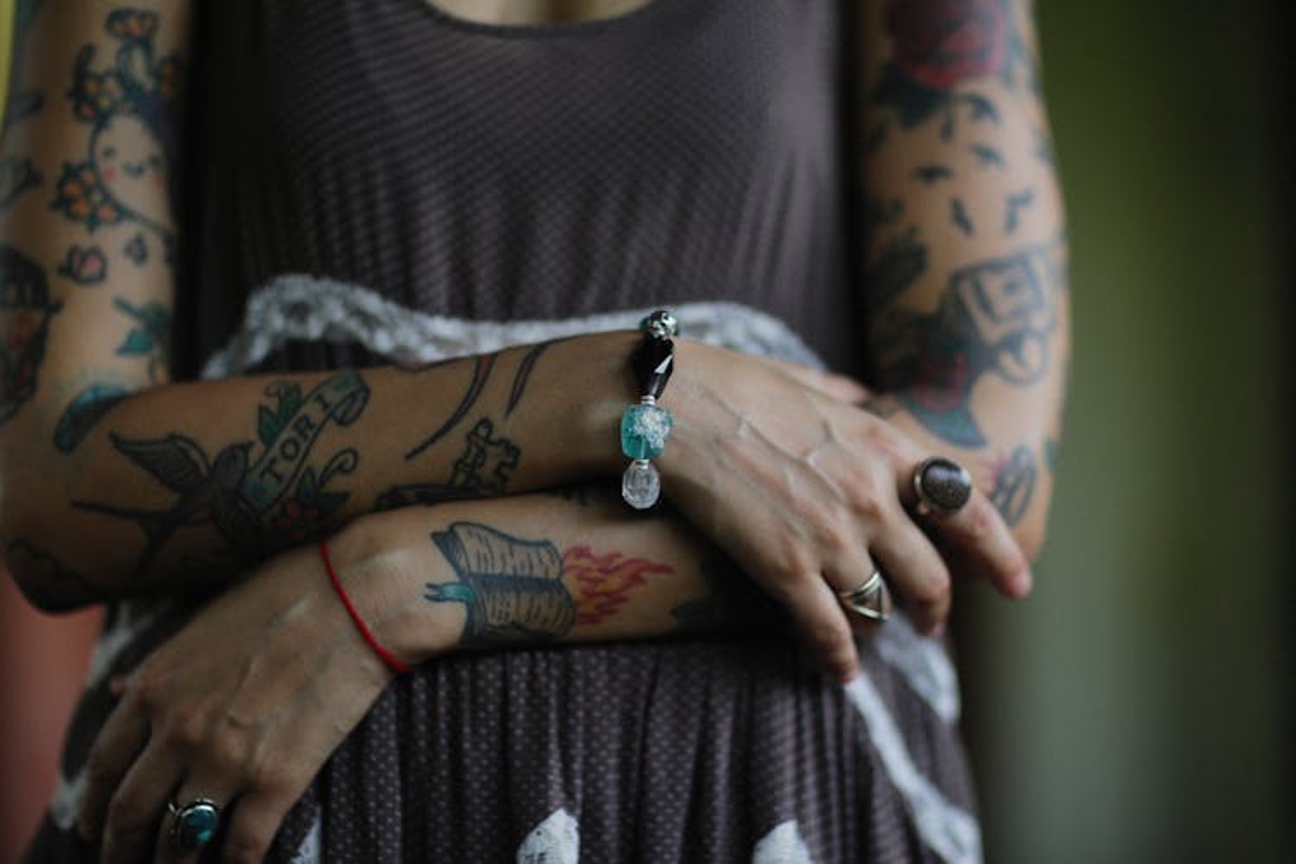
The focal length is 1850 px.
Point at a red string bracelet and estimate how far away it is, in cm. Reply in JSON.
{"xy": [356, 616], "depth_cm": 67.2}
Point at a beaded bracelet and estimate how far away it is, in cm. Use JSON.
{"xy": [648, 413], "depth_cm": 67.4}
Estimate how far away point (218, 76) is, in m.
0.79
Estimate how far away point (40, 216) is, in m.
0.74
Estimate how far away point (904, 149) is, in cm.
79.0
